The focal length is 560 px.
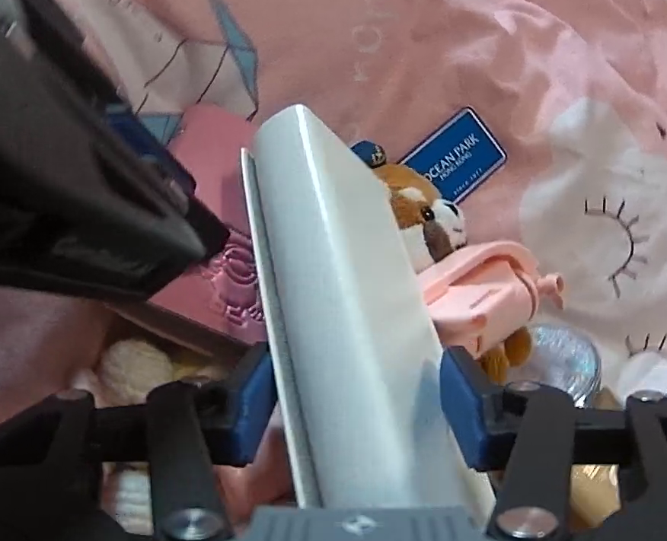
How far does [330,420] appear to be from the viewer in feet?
0.389

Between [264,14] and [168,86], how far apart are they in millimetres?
57

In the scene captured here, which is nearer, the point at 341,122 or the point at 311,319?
the point at 311,319

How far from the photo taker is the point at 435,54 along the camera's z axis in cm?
30.7

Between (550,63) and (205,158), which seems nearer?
(205,158)

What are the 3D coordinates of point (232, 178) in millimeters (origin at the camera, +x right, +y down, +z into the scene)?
(-40, -36, 221)

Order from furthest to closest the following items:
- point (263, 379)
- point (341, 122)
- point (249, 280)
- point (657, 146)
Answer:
point (657, 146)
point (341, 122)
point (249, 280)
point (263, 379)

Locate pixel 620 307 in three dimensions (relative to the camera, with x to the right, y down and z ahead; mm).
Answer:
(167, 24, 304)

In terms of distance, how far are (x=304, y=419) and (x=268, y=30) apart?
18.6 centimetres

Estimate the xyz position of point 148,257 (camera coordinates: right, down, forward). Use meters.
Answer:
(-0.034, -0.002, 0.100)

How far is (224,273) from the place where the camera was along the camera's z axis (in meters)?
0.195

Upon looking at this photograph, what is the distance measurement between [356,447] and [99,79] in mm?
116

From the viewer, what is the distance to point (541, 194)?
30.5cm

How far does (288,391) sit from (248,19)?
0.179 metres

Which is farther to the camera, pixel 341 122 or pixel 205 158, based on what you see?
pixel 341 122

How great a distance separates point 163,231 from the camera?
3.89 inches

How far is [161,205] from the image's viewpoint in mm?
106

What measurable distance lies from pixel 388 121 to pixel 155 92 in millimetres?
134

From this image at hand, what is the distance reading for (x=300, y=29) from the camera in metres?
0.252

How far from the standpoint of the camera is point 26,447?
0.075 metres

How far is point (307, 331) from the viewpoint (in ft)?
0.429

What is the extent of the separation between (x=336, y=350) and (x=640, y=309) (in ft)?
0.833

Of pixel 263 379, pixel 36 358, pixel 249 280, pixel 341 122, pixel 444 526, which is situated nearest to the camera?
pixel 444 526
